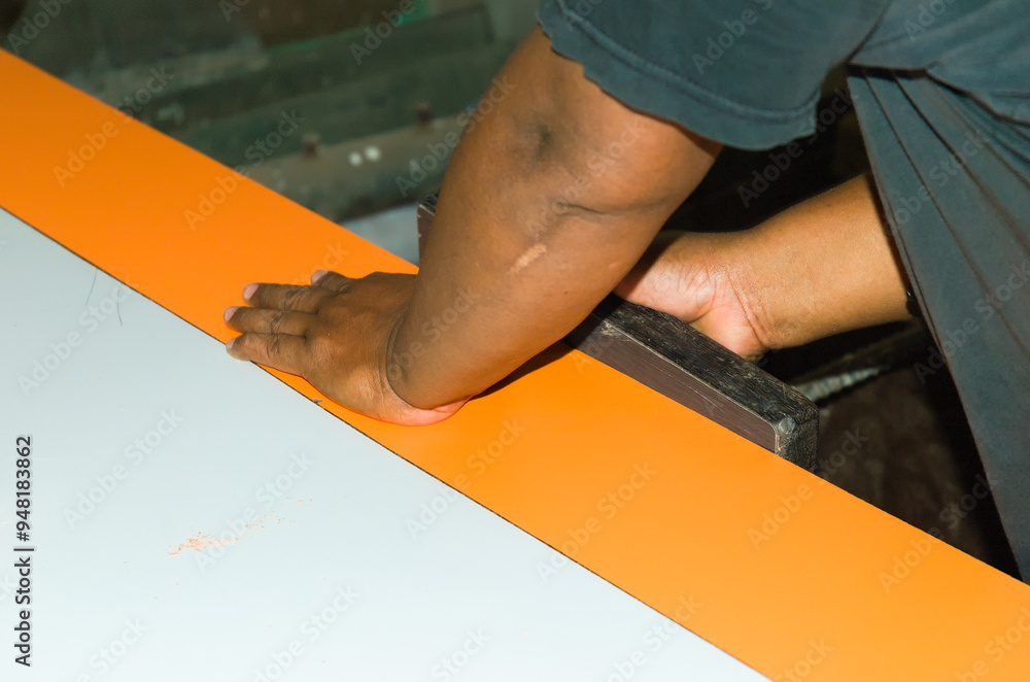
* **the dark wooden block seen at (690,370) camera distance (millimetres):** 994
